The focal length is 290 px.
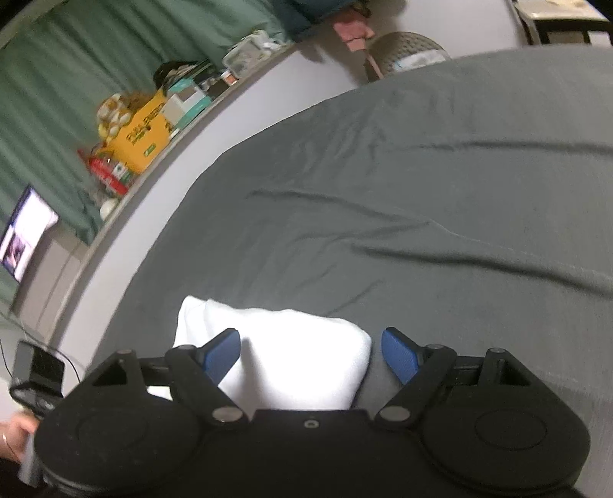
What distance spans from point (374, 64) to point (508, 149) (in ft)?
4.606

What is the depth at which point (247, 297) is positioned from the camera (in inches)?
11.68

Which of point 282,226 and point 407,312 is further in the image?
point 282,226

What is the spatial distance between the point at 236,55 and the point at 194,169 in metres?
0.753

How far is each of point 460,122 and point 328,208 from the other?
7.16 inches

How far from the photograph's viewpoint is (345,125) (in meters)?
0.415

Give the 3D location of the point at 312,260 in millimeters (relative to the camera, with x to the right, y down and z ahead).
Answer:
(0, -6, 269)

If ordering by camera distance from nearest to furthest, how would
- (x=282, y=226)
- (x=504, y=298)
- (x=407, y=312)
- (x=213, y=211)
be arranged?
(x=504, y=298) < (x=407, y=312) < (x=282, y=226) < (x=213, y=211)

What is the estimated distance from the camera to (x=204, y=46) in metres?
1.084

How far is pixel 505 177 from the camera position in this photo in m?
0.184

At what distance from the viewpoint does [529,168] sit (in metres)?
0.172

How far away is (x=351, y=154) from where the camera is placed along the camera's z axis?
13.53 inches

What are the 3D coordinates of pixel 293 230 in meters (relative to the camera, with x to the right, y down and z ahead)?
(-0.021, -0.041, 0.321)

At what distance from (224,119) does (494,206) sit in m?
0.972

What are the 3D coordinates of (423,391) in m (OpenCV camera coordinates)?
(0.030, 0.033, 0.066)

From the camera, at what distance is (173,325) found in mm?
372

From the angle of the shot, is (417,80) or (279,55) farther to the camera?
(279,55)

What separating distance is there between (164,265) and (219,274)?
0.272 meters

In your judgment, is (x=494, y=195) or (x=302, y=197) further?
(x=302, y=197)

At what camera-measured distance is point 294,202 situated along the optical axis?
35.6cm

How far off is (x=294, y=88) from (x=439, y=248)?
1.242 metres

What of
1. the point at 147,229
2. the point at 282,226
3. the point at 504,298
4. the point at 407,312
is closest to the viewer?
the point at 504,298

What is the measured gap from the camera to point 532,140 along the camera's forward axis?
0.181 meters
